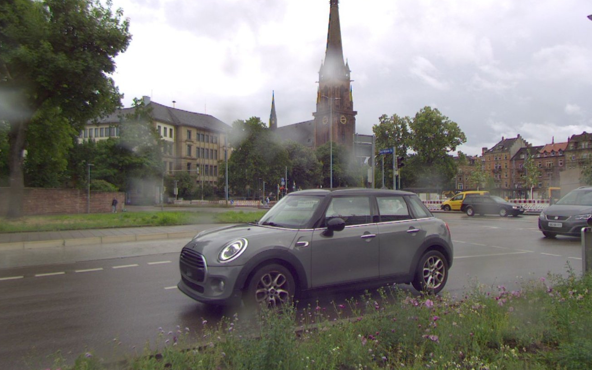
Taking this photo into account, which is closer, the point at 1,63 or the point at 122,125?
the point at 1,63

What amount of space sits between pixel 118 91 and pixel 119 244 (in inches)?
1991

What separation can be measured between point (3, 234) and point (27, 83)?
815cm

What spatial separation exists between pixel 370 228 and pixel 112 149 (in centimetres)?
5863

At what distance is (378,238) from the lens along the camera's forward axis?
5.77 metres

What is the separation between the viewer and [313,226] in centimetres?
572

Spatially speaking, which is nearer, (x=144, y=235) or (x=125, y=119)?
(x=144, y=235)

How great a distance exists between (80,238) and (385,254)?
10.5 m

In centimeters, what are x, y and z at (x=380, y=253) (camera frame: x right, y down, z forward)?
(110, 86, 580)

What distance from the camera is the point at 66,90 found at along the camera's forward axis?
18.7m

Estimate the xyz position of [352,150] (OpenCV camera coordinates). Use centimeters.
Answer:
(352, -209, 2765)

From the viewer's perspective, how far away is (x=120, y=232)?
45.0ft

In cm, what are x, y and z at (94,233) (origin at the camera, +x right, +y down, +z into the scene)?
(-610, 140, 1343)

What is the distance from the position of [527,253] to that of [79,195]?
1654 inches

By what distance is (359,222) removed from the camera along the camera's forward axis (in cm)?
583

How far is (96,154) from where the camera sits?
55.3 meters

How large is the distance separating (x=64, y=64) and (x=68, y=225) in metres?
6.09

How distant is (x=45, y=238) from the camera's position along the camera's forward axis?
12674 millimetres

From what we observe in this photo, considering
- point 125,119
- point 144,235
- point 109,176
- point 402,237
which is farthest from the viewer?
point 125,119

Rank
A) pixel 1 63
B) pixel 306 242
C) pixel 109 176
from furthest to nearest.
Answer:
pixel 109 176
pixel 1 63
pixel 306 242

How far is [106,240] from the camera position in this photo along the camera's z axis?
13.4 metres

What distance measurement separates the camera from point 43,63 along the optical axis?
1727 centimetres

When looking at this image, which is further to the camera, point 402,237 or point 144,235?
point 144,235
